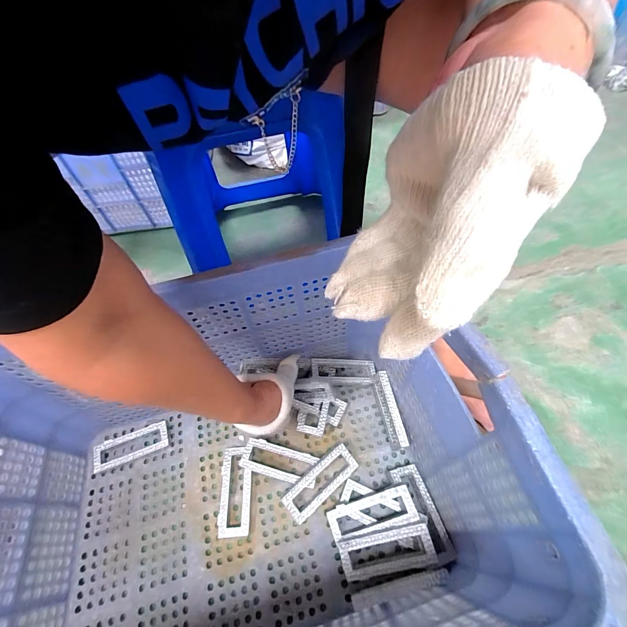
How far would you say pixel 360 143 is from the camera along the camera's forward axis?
1.097ft

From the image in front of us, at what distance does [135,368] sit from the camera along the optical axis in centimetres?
22.2

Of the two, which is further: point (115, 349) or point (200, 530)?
point (200, 530)

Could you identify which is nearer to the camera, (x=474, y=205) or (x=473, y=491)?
(x=474, y=205)

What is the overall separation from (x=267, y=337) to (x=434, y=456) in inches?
10.44

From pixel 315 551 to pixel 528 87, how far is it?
1.649ft

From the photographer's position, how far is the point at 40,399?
42.5 cm

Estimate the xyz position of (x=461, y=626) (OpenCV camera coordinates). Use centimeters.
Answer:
(10.8, 22.8, 22.8)

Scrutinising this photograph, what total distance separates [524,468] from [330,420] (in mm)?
300

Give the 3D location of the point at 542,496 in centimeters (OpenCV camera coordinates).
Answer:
(15.7, 12.6, 21.6)

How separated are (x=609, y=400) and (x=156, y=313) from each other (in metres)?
0.68

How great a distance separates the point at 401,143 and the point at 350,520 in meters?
0.46

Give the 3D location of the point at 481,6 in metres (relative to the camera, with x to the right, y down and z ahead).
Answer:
(0.073, -0.133, 0.136)

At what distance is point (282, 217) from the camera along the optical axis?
2.743 ft

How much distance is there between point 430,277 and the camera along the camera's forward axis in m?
0.12

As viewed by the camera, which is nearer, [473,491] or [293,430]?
[473,491]

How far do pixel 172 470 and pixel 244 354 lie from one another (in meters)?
0.21

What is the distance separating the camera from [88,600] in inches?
15.72

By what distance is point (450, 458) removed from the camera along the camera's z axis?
349 mm

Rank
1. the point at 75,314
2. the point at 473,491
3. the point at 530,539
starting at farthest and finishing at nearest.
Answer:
the point at 473,491 > the point at 530,539 > the point at 75,314

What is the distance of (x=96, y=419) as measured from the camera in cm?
48.4

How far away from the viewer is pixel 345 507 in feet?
1.37

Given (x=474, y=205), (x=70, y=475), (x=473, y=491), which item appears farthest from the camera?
(x=70, y=475)
